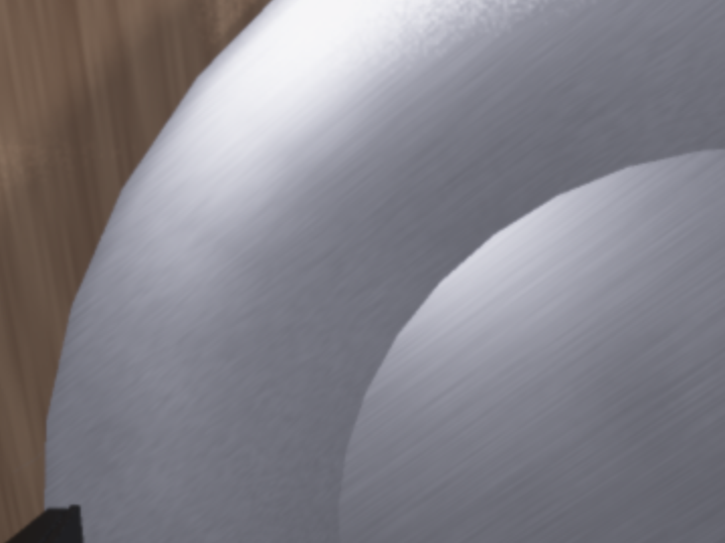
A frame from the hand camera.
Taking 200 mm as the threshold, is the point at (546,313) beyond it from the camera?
no
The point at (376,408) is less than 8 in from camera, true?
yes
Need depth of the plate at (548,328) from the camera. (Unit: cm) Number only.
15.0
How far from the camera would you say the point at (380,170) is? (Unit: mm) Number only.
136
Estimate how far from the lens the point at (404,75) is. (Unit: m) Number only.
0.131
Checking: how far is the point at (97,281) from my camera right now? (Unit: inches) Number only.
5.3
